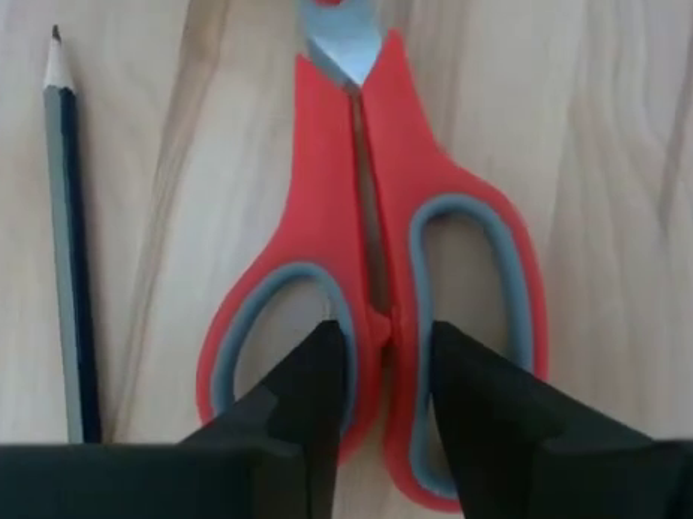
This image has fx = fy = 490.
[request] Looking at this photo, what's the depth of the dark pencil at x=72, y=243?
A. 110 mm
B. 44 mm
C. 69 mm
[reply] A
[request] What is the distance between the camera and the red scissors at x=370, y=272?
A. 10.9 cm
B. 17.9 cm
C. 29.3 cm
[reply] A
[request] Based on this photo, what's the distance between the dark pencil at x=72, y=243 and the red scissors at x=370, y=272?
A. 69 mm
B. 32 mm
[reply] A
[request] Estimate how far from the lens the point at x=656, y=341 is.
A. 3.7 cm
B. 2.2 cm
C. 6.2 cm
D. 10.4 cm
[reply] D
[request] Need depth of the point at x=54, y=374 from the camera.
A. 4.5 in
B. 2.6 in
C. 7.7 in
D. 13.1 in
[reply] A
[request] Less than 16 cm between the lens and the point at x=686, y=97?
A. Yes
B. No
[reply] A
